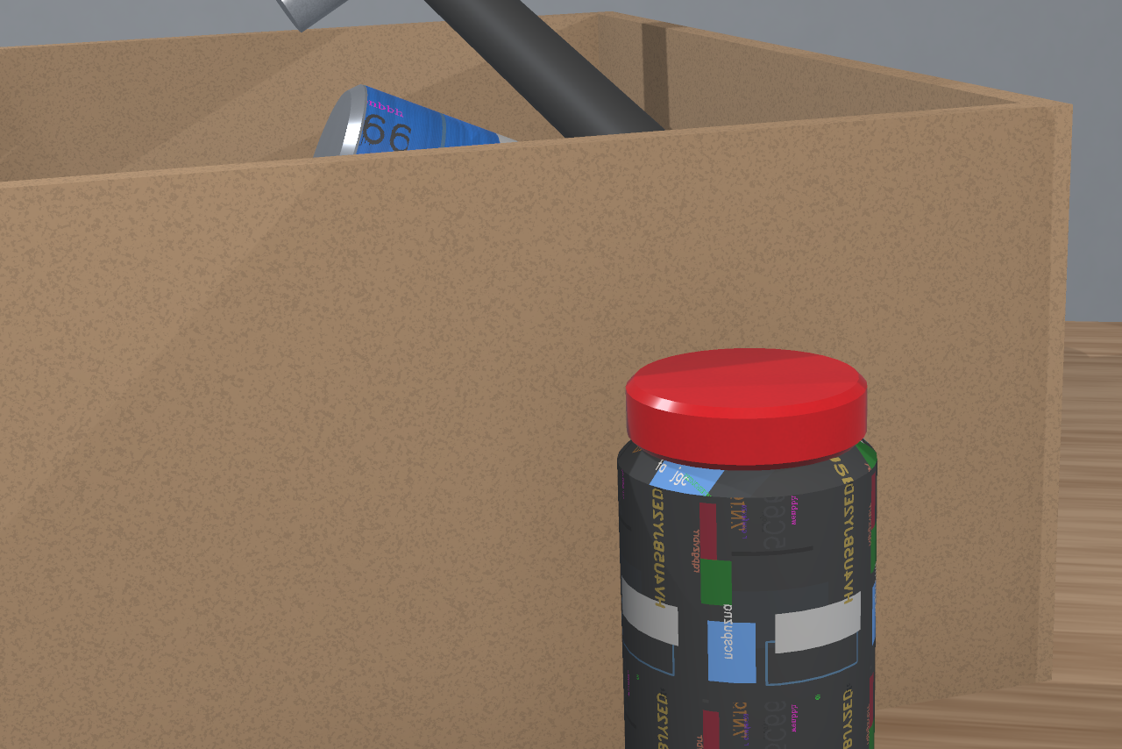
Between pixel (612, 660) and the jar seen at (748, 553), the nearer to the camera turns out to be the jar seen at (748, 553).
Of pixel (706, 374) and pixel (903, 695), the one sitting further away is pixel (903, 695).
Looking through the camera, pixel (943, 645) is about 54.3 cm away.
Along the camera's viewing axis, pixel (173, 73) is 82.1 cm out.
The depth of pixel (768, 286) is 49.9 cm.
